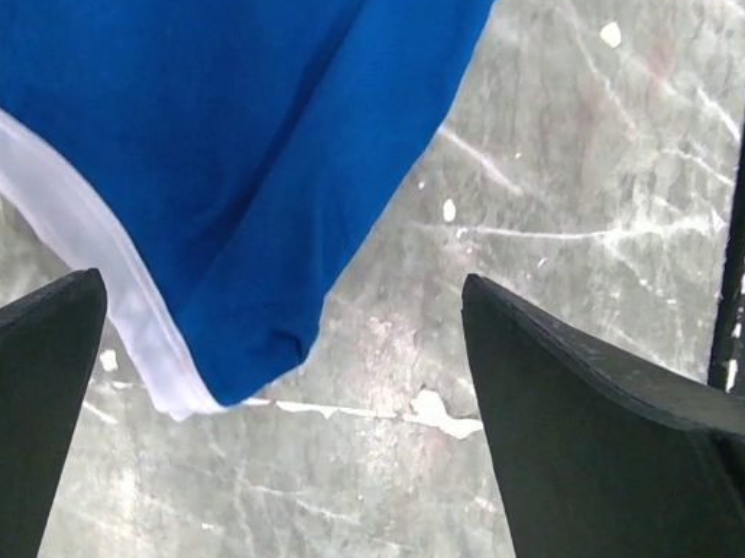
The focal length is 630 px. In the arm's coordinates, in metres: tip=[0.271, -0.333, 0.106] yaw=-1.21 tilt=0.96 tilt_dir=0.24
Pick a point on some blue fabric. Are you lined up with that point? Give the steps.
Blue fabric: at (211, 16)
Going straight down, the gripper lands at: (253, 276)
Offset right in the image ≈ -0.016 m
Offset up in the image ≈ 0.093 m
Image right, in the arm's axes = (cos(yaw), sin(yaw)) = (cos(-1.21), sin(-1.21)) = (0.353, -0.936)
Image up, in the arm's axes = (-sin(yaw), cos(yaw)) = (0.936, 0.353)
Move = offset right · image right + offset up · image up = -0.016 · (0.353, -0.936) + 0.093 · (0.936, 0.353) = (0.081, 0.048) m
Goal = tip + move = (0.271, -0.333) + (0.081, 0.048) = (0.352, -0.285) m
Length of the move = √(0.081² + 0.048²) = 0.094 m
Lined up (within 0.02 m)? 0.094 ≥ 0.02, so no
